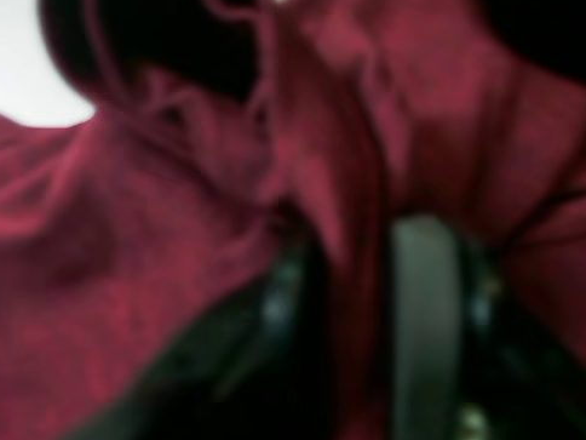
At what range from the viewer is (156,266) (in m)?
0.147

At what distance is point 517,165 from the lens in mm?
149

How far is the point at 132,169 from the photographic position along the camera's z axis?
151 millimetres

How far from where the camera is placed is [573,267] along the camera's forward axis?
0.150m

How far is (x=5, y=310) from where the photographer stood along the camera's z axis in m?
0.151

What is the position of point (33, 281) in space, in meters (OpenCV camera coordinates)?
(-0.056, 0.014, 0.152)

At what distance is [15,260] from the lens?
152 mm

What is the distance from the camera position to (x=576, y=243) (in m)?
0.151

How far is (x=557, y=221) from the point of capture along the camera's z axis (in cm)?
15.1

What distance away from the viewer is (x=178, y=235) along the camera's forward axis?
14.7 cm
